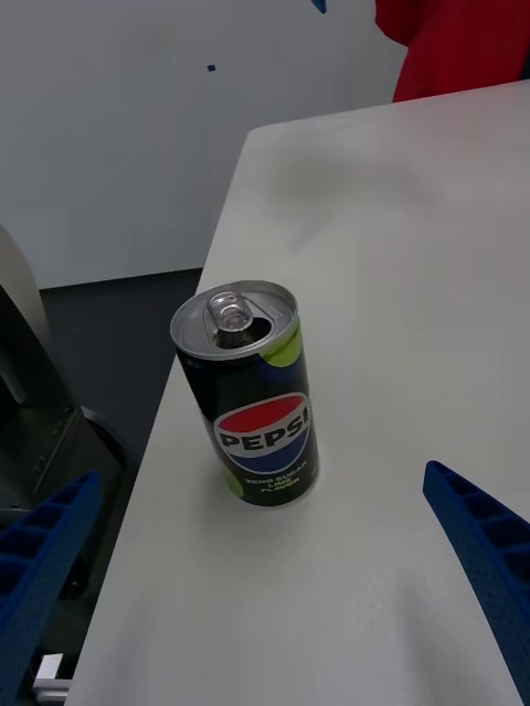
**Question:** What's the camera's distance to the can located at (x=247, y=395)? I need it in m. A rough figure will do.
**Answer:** 0.17 metres

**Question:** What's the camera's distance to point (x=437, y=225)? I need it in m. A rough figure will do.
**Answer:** 0.42 metres

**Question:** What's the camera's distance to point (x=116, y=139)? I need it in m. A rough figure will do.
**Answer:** 1.62 metres

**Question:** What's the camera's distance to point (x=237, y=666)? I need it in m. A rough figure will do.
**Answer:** 0.16 metres

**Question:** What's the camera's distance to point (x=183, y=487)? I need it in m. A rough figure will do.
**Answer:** 0.23 metres

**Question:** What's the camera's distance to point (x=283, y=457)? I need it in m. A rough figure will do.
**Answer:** 0.19 metres

